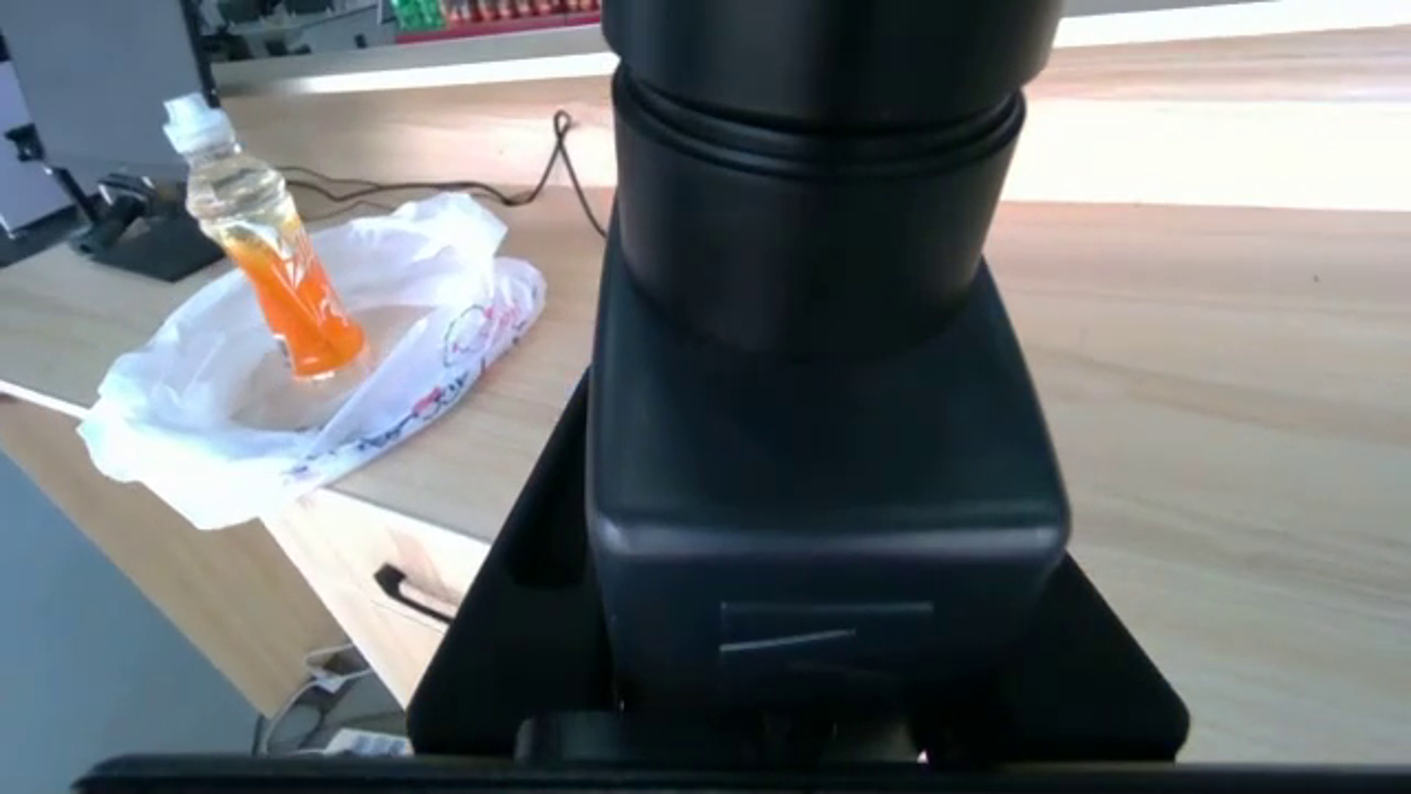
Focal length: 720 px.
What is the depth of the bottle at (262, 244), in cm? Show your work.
Real size ≈ 5.5 cm
Edge pixels: (234, 262), (301, 220)
Apparent size = sqrt((301 - 234)^2 + (262 - 220)^2) = 79 px
Distance = focal length * real size / apparent size = 720 * 5.5 / 79 = 50.1 cm
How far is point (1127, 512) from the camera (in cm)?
34.7
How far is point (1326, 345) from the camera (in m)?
0.41
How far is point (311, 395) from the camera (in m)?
0.55
